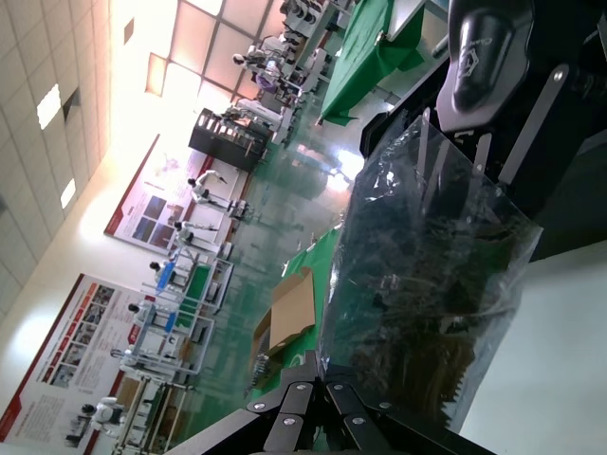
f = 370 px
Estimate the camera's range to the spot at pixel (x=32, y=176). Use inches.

Looks like 211.7 inches.

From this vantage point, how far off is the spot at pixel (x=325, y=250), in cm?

Depth: 107.4 centimeters.

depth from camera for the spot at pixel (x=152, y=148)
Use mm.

I'd say 8069 millimeters.

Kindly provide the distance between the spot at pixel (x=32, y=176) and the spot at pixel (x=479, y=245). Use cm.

Best guess: 660.4 centimeters.

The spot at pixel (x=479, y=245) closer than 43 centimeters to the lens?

Yes

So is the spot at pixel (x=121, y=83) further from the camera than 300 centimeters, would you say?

Yes

